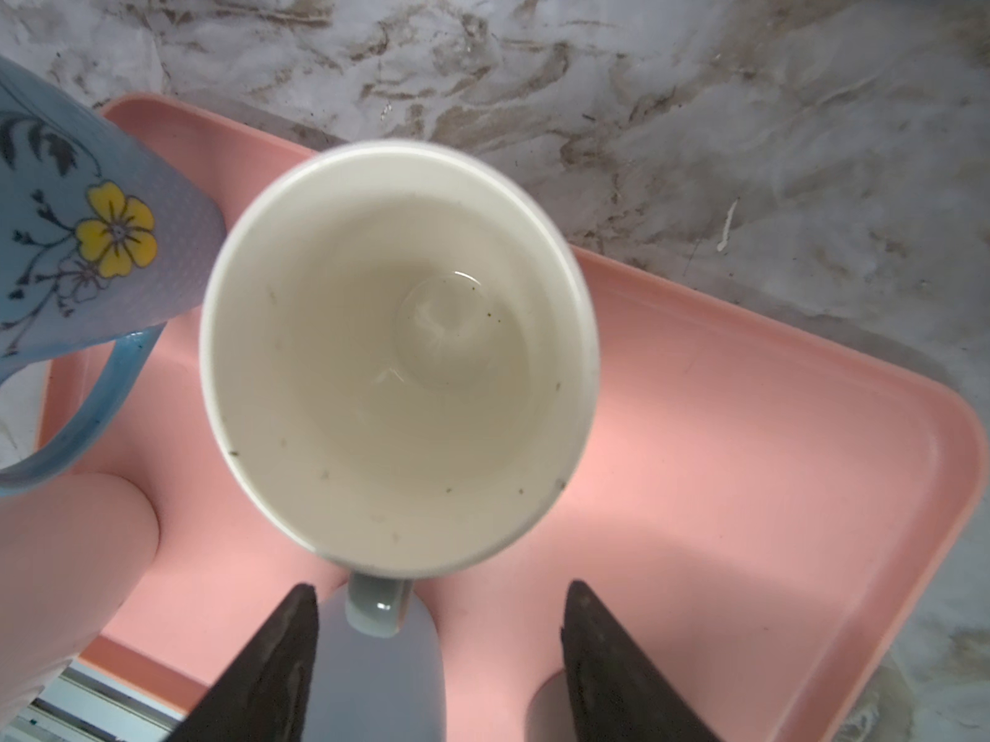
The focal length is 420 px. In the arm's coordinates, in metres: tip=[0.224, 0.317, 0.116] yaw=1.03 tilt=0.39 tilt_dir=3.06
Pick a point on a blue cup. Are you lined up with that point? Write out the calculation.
Blue cup: at (47, 212)
Going straight down, the gripper lands at: (474, 457)
Error right in the image ~ -0.094 m
Error up in the image ~ 0.083 m
Image right, in the arm's axes = (cos(yaw), sin(yaw)) = (cos(1.03), sin(1.03)) = (0.515, 0.857)
Image up, in the arm's axes = (-sin(yaw), cos(yaw)) = (-0.857, 0.515)
Move = error right * image right + error up * image up = -0.094 * (0.515, 0.857) + 0.083 * (-0.857, 0.515) = (-0.120, -0.038) m
Goal = tip + move = (0.224, 0.317) + (-0.120, -0.038) = (0.104, 0.279) m
Distance to move = sqrt((-0.120)**2 + (-0.038)**2) = 0.126 m
Lined up (within 0.02 m)? 0.126 >= 0.02, so no
